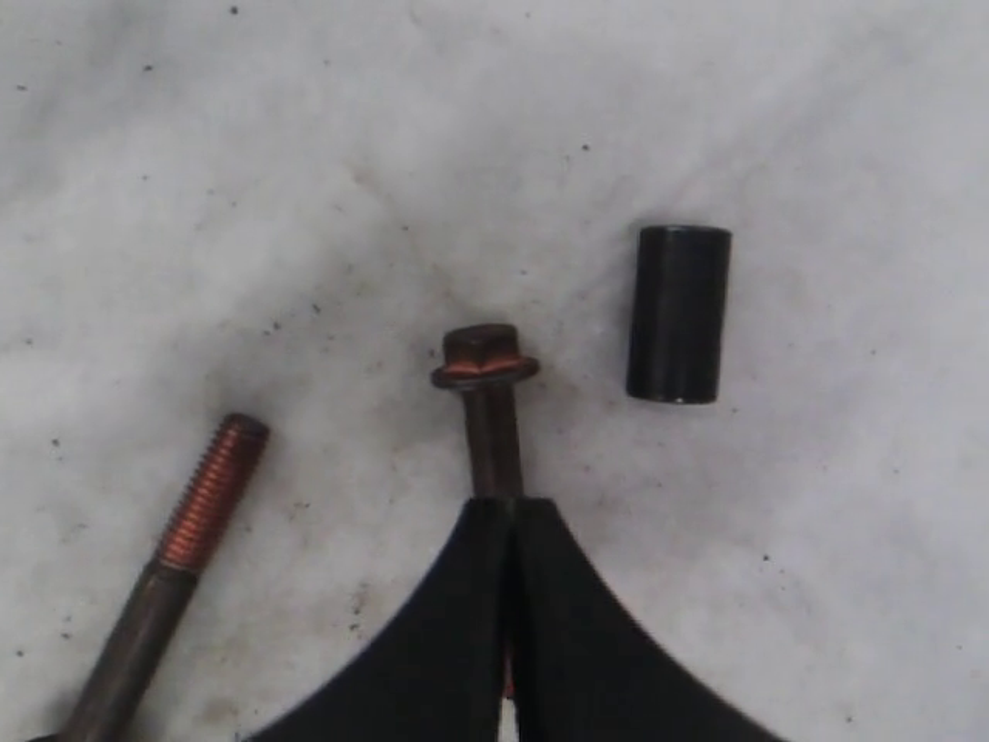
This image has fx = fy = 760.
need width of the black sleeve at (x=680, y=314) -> 1.7 centimeters.
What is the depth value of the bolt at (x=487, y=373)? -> 13.9 centimeters.
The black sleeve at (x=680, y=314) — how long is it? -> 3.4 centimeters.
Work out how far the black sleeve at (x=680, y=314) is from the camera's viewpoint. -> 14.5 centimeters.
